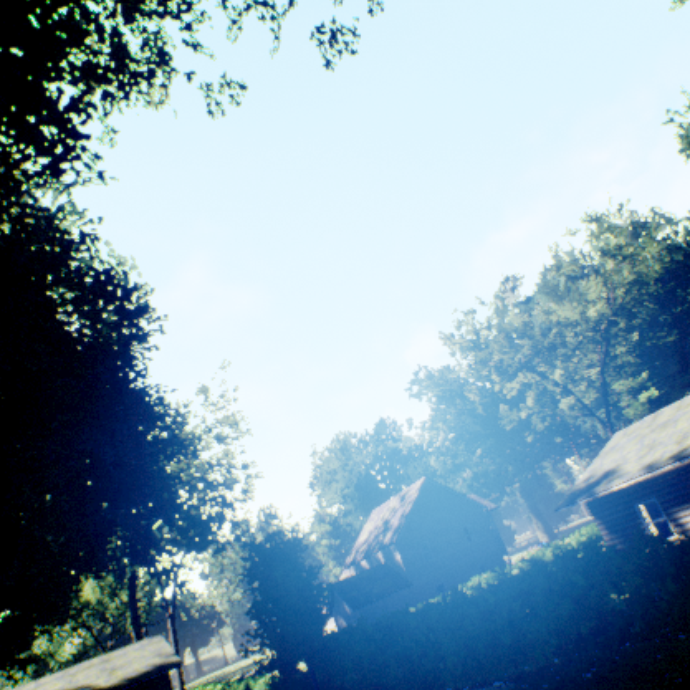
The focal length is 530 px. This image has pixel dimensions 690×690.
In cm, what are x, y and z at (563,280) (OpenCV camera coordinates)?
(2965, -853, 7001)

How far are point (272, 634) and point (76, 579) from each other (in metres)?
13.3

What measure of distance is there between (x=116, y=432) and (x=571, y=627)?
1578 cm

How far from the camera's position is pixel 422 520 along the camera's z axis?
44.9m

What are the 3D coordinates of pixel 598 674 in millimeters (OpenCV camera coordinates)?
(2224, 2894, 4268)

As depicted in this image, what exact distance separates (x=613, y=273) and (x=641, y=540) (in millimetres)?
28652

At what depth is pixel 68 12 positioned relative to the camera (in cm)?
1623

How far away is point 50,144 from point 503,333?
27769 mm

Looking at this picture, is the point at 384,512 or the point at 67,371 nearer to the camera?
the point at 67,371

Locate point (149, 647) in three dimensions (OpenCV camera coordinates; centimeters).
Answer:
(-1210, 1903, 3290)

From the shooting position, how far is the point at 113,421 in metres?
19.1

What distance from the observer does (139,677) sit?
28.7m

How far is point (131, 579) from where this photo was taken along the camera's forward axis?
42285mm

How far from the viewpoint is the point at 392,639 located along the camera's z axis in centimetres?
1698

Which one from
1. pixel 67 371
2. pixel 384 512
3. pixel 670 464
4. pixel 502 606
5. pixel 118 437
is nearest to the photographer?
pixel 502 606

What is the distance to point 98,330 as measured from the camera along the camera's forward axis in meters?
22.8

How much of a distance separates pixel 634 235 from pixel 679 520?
53.5 meters

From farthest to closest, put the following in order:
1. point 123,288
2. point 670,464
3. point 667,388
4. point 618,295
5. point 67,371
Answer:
point 667,388
point 618,295
point 123,288
point 67,371
point 670,464

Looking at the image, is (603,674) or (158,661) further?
(158,661)

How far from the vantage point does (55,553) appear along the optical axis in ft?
99.2

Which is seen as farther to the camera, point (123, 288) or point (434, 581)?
point (434, 581)

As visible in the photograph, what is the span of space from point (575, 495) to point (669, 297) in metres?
48.9

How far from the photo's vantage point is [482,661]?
13215mm
